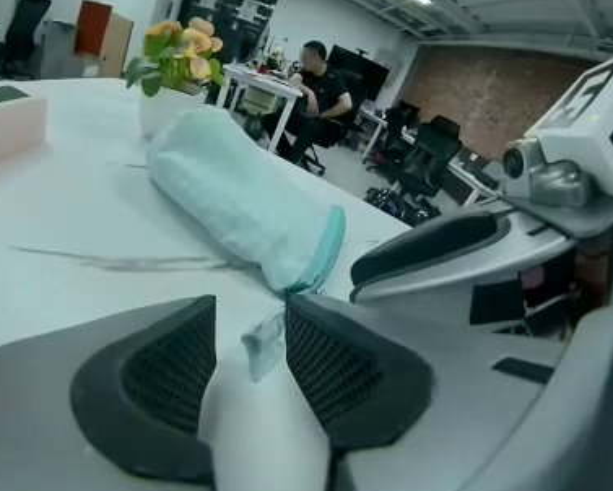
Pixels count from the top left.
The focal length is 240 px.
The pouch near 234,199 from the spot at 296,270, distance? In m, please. 0.068m
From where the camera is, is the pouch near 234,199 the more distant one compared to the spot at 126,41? no
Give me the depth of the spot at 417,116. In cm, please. 346.0cm
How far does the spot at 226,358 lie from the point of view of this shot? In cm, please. 12.2cm
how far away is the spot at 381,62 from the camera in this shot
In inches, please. 148.7in
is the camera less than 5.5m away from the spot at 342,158 yes
